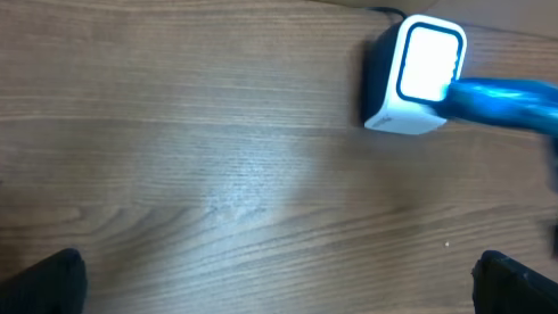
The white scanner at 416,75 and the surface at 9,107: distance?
The distance from the white scanner at 416,75 to the surface at 9,107 is 417 mm.

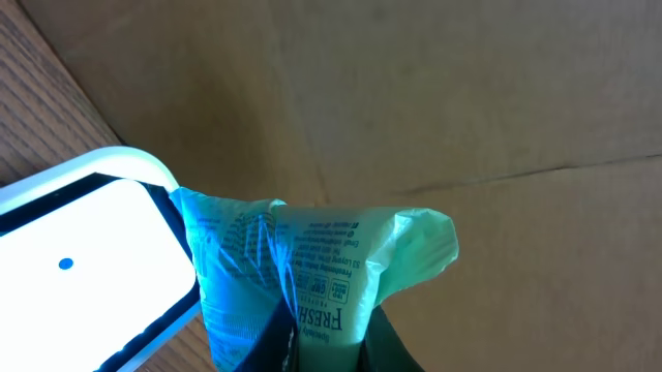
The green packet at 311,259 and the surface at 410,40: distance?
The distance from the green packet at 311,259 to the surface at 410,40 is 115 mm.

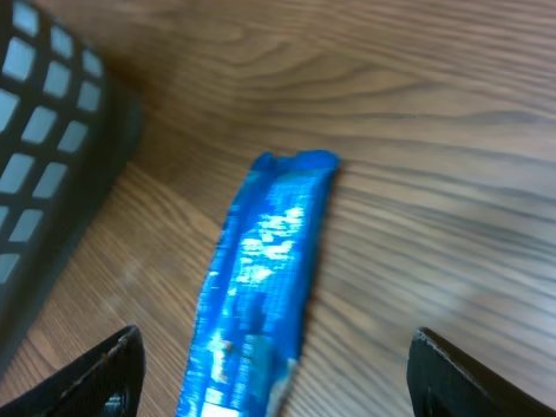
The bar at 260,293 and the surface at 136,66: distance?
The distance from the bar at 260,293 to the surface at 136,66 is 231 mm.

